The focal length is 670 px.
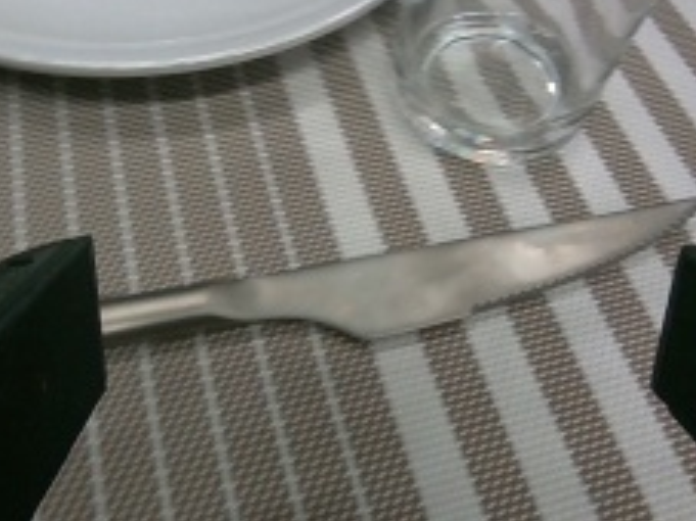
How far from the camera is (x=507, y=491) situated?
0.458ft

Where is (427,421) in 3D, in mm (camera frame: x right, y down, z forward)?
(17, 35, 145)

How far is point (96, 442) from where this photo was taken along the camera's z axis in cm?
13.7

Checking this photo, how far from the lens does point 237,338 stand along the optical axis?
15.2 cm

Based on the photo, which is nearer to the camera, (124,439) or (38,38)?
(124,439)

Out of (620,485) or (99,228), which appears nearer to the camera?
(620,485)

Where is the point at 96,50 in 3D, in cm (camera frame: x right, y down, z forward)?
(-6.7, -5.6, 17.4)

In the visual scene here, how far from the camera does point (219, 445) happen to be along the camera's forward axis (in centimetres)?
13.9

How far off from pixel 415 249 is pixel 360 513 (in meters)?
0.062

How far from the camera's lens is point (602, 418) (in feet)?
0.490

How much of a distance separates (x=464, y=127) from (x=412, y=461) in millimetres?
87

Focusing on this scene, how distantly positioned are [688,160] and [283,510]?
0.146m

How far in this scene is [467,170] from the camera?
183mm

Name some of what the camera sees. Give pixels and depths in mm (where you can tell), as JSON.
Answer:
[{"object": "knife", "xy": [390, 289], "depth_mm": 156}, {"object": "mat", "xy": [283, 470], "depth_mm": 137}, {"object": "glass", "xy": [504, 26]}]

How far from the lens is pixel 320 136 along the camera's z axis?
184mm

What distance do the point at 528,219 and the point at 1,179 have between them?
0.451ft

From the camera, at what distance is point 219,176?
0.572 feet
